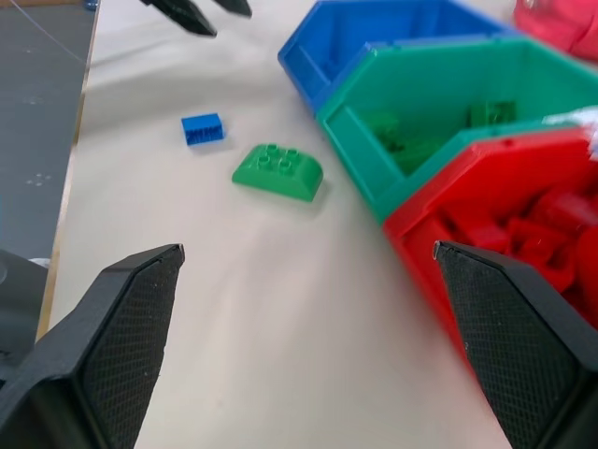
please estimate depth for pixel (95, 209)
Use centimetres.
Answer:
25.2 centimetres
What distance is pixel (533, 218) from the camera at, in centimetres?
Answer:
20.6 centimetres
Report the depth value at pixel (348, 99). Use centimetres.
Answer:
27.1 centimetres
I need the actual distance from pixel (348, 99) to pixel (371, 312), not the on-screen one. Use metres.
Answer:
0.156 metres
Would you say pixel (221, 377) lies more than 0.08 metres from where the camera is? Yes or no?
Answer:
yes
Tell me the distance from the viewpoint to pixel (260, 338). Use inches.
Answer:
7.6 inches
